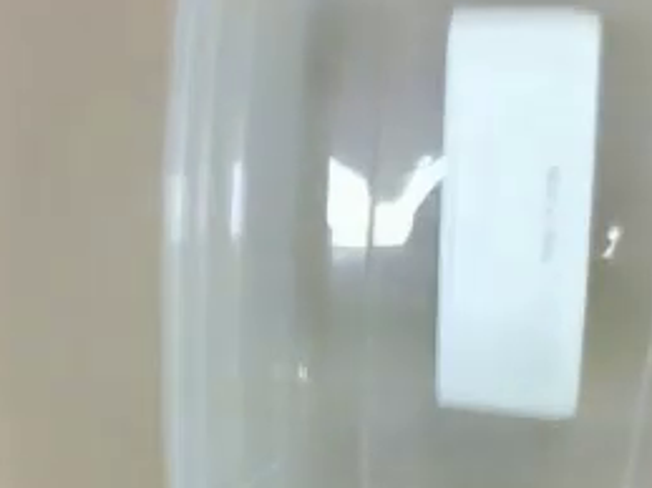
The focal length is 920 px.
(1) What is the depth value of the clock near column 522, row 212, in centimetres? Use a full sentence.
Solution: The clock near column 522, row 212 lies at roughly 28.0 cm from the camera.
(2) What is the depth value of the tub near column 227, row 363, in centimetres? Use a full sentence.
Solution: The tub near column 227, row 363 lies at roughly 30.3 cm from the camera.
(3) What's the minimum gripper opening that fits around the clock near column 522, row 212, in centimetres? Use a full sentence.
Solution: A gripper closing on the clock near column 522, row 212 needs an opening of about 4.7 cm.
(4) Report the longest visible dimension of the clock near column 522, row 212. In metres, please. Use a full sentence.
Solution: From one end to the other, the clock near column 522, row 212 is roughly 0.132 m.
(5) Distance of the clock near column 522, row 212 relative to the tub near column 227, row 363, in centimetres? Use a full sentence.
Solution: The straight-line distance between the tub near column 227, row 363 and the clock near column 522, row 212 is 10.8 cm.
